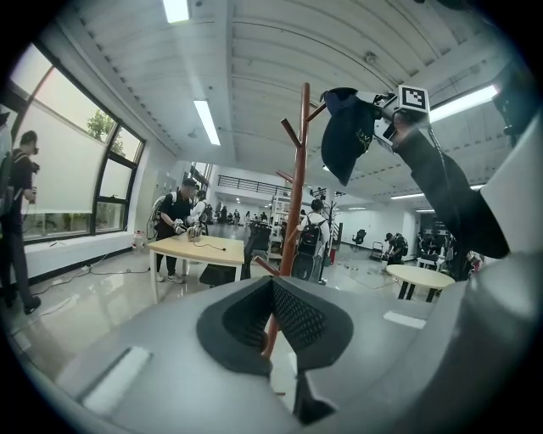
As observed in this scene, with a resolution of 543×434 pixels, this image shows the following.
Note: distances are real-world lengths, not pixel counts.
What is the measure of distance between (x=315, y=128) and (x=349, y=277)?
10.910 feet

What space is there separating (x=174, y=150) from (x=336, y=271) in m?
5.543

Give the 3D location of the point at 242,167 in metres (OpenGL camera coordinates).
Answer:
(-0.834, 1.500, -3.695)

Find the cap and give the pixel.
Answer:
(348, 136)

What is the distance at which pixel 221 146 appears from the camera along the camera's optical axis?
2921 mm

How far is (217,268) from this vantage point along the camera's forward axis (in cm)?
109.9

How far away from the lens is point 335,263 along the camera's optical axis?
3.606m

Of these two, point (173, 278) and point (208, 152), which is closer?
point (173, 278)

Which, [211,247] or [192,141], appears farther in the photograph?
[192,141]

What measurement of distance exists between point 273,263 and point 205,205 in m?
2.125

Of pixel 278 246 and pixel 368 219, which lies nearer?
pixel 278 246

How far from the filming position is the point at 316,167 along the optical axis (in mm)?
3289

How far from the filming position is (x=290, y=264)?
0.342 metres

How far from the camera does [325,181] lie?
12.979 ft

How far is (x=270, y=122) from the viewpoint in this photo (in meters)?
1.944

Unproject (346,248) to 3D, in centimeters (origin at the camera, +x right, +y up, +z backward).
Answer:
(347.5, -146.7, -514.8)

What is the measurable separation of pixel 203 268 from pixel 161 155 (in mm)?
2992

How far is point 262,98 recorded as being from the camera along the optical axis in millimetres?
1433
